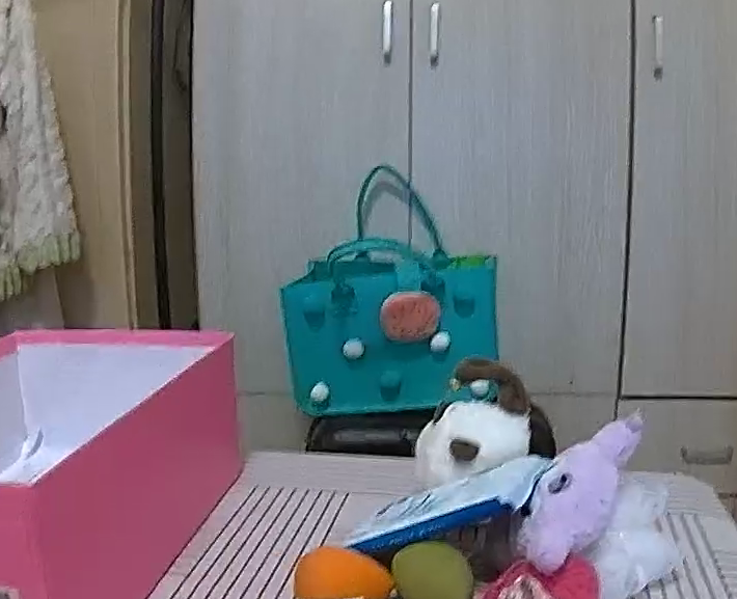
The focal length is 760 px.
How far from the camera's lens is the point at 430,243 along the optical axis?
123.8 centimetres

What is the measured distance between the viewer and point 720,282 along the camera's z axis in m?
1.21

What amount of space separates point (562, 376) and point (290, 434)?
0.47 metres

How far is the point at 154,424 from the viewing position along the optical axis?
1.412ft

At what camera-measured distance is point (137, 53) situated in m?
1.38

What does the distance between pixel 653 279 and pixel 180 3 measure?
3.492 feet

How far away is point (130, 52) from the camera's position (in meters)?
1.35

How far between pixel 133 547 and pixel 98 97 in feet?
3.74

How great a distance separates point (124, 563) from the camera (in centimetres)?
38.3

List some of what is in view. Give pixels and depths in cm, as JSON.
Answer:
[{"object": "orange sponge", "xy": [343, 574], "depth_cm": 38.3}, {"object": "white-brown plush", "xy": [472, 436], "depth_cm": 48.0}, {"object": "green sponge", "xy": [430, 579], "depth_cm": 38.4}, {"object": "blue pack", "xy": [449, 507], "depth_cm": 40.1}, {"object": "purple plush", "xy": [573, 504], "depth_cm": 37.6}]

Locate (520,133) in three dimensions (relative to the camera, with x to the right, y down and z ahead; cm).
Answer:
(23.4, -27.0, 120.2)

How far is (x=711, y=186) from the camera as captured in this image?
3.898ft

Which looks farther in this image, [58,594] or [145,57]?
[145,57]

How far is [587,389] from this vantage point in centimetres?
126.1

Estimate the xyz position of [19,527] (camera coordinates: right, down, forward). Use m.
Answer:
(-0.155, 0.092, 0.303)

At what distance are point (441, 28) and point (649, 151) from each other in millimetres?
385

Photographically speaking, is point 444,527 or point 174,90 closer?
point 444,527

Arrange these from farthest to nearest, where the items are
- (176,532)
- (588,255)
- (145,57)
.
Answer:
(145,57) → (588,255) → (176,532)
